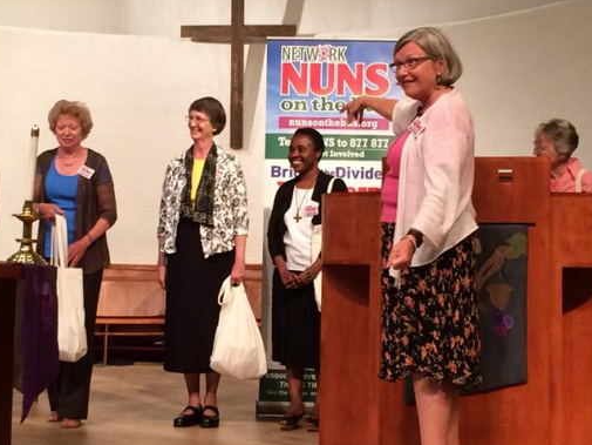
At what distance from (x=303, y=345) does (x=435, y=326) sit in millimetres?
1970

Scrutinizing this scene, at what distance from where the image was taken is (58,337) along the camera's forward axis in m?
4.01

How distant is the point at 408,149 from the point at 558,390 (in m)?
1.15

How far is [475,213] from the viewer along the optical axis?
355 centimetres

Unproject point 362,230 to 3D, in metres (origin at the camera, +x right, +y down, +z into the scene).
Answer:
(0.26, 0.03, 4.06)

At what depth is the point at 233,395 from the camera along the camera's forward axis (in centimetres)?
683

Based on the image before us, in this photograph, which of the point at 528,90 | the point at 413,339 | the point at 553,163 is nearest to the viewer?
the point at 413,339

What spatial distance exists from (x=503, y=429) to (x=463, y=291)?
71 centimetres

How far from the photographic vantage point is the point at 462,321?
333cm

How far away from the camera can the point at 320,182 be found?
532cm

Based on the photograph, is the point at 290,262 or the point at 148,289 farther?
the point at 148,289

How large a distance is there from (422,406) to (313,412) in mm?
1983

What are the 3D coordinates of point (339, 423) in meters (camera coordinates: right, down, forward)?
(0.17, 0.79, 4.15)

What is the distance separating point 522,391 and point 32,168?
6.29 feet

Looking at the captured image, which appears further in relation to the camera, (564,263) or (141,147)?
(141,147)

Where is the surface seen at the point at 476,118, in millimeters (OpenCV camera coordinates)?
(1472, -851, 8696)

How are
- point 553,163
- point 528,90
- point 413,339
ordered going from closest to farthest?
point 413,339 → point 553,163 → point 528,90

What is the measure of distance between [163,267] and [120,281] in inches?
148

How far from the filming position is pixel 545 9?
8.26 meters

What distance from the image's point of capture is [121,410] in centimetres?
569

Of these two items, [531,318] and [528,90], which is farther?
[528,90]

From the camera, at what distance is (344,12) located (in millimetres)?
9072

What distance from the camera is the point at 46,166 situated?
516 centimetres
